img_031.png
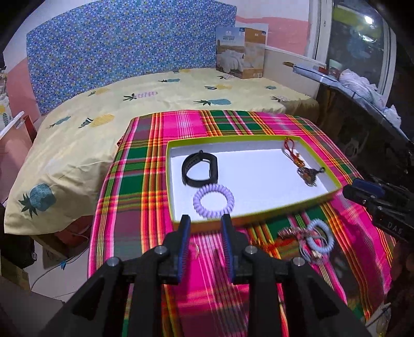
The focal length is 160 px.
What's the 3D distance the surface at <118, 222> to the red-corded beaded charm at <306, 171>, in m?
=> 0.309
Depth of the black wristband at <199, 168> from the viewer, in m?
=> 0.255
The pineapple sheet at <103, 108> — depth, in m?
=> 0.630
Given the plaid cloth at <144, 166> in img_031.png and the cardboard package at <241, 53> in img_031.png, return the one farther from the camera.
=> cardboard package
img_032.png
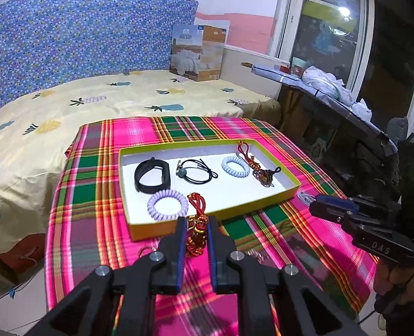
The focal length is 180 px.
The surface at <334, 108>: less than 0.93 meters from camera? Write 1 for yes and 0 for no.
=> 1
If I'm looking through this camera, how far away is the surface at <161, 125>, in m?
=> 0.414
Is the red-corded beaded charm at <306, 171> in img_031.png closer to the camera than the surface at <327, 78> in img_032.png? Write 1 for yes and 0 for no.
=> 1
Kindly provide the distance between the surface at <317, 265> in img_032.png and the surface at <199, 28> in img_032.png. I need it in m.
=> 1.549
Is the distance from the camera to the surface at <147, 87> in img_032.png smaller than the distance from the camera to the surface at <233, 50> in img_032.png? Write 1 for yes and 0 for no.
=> 1
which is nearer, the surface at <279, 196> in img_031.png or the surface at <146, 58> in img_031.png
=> surface at <279, 196> in img_031.png
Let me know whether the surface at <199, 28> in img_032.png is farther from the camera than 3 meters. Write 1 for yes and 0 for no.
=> 0
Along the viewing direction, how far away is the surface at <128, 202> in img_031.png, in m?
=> 0.202
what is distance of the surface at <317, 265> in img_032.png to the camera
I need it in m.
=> 0.190
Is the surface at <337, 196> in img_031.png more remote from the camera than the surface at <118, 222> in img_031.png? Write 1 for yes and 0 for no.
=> 1
